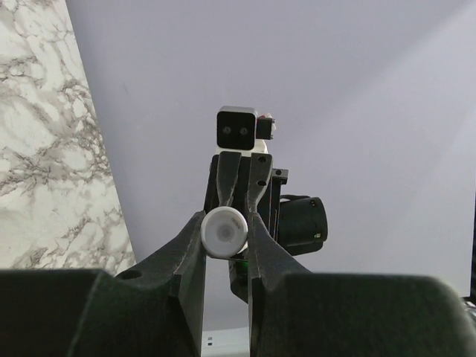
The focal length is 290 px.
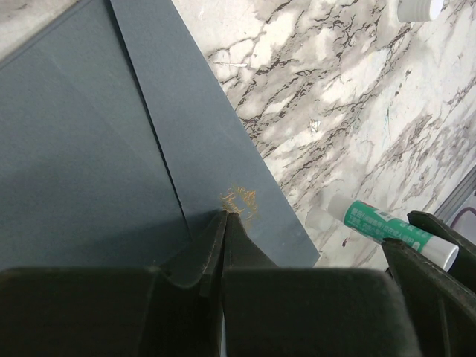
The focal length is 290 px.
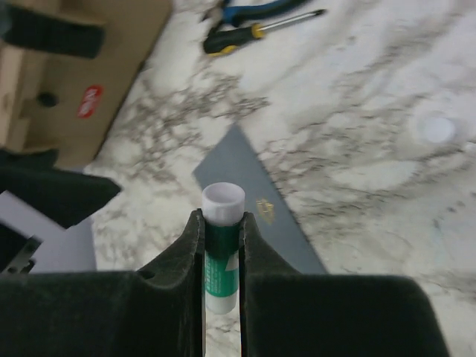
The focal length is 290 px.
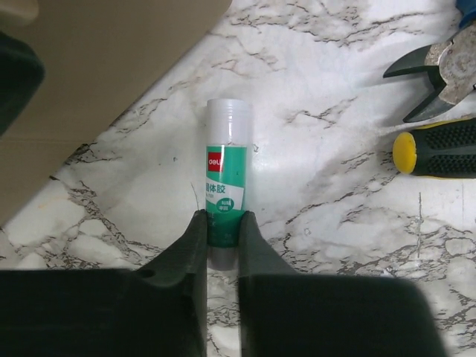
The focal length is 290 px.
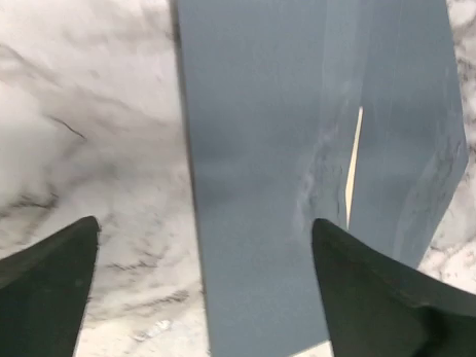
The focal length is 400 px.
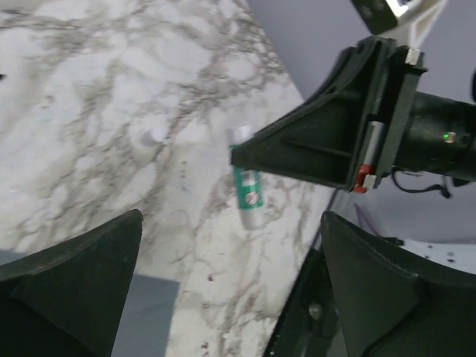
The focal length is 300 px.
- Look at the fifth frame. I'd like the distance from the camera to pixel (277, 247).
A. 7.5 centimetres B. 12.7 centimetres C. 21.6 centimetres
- C
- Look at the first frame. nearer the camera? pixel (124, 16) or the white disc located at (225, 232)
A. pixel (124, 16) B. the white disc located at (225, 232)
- B
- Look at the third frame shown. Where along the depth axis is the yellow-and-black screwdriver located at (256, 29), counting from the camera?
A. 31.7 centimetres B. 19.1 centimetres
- A
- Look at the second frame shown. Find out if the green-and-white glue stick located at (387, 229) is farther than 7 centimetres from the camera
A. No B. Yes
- B
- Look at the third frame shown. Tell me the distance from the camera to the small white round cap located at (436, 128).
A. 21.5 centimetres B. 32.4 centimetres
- A
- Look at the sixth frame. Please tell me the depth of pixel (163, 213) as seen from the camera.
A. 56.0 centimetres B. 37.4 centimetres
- B
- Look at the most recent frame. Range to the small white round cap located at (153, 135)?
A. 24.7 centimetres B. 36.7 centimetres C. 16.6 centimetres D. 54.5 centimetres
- B
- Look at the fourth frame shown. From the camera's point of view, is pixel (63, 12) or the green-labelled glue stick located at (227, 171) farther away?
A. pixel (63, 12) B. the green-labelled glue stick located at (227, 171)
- B
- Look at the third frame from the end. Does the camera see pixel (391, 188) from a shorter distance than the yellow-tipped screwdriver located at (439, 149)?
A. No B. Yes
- A
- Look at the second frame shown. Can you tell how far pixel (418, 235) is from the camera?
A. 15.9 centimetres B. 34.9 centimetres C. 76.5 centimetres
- A
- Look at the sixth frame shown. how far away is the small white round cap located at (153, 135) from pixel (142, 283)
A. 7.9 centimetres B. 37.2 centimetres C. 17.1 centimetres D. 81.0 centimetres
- C
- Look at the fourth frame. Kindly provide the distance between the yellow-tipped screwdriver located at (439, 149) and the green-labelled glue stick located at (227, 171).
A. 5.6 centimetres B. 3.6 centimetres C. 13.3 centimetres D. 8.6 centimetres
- D
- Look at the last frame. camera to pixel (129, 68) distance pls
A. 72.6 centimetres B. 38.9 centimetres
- B
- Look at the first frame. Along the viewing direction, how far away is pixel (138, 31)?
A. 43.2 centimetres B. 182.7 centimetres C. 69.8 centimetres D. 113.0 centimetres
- C
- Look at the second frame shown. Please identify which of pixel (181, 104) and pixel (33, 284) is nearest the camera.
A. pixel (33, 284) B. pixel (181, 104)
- A
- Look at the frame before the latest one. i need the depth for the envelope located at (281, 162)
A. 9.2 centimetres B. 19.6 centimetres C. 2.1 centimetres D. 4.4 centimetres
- B
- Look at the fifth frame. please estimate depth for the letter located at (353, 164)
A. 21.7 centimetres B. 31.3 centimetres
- A
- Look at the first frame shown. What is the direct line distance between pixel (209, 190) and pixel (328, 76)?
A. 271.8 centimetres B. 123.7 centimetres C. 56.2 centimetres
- C
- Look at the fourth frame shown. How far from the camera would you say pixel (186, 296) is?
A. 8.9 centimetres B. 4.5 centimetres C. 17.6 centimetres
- B
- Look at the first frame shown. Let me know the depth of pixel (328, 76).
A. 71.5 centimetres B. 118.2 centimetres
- A
